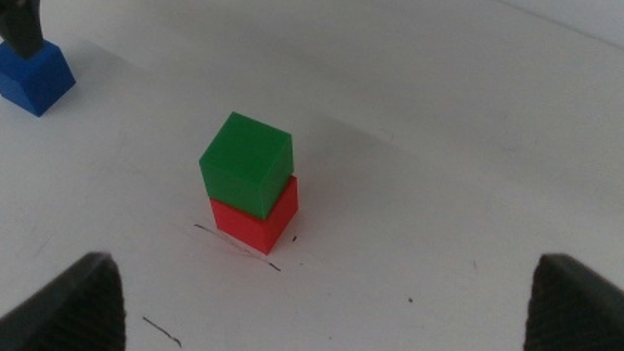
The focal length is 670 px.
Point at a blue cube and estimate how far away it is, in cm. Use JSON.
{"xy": [34, 81], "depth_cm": 60.7}
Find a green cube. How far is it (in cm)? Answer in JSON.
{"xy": [247, 162], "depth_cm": 47.0}
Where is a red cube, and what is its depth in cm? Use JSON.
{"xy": [256, 231], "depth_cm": 51.7}
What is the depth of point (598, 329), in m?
0.094
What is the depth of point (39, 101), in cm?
62.5
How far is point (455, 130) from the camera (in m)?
0.606
